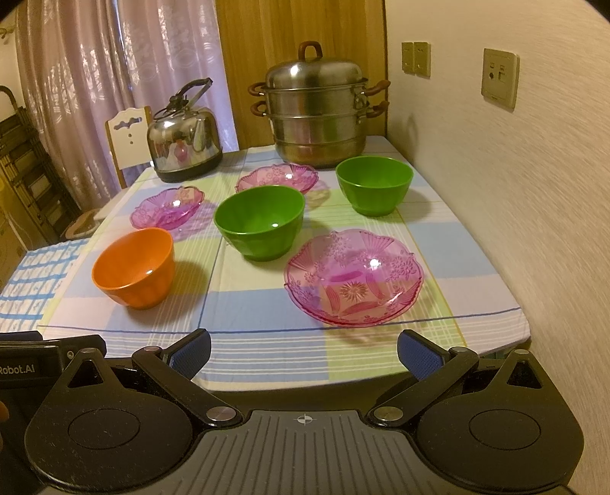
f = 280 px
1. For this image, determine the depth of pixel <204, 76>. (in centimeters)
139.8cm
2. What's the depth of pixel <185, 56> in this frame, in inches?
50.5in
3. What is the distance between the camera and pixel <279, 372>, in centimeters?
31.3cm
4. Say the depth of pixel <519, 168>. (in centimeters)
30.6cm
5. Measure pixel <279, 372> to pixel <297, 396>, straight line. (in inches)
1.4in
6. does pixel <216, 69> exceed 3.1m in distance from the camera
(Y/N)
N
